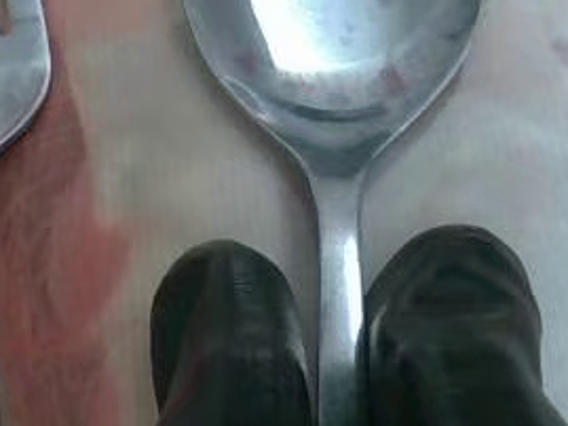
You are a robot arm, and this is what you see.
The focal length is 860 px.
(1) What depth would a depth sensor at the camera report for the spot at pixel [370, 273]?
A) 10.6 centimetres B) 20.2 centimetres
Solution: A) 10.6 centimetres
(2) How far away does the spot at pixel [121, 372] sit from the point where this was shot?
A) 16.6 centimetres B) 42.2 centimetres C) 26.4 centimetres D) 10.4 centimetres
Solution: D) 10.4 centimetres
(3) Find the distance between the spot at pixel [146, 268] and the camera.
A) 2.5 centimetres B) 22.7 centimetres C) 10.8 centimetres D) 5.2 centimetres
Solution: C) 10.8 centimetres
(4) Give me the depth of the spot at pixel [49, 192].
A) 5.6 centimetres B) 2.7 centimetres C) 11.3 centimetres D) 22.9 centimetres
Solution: C) 11.3 centimetres
